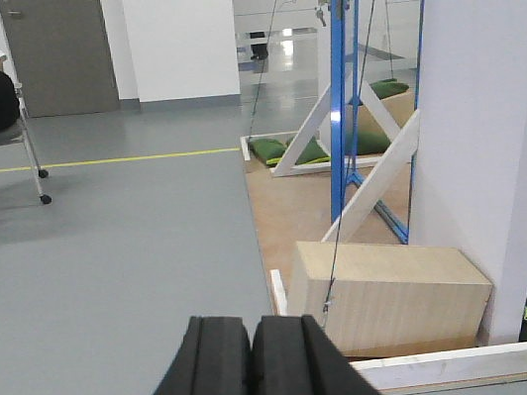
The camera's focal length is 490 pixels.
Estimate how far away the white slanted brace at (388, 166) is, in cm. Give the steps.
Physical size ≈ 46.8 cm
Endpoints: (340, 233), (418, 126)
Size in pixels = sqrt((418 - 340)^2 + (233 - 126)^2) = 132 px
Distance from the camera = focal length * physical size / size in pixels = 490 * 46.8 / 132 = 173.7 cm
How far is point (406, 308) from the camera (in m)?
1.306
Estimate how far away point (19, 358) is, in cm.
158.9
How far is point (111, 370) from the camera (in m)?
1.502
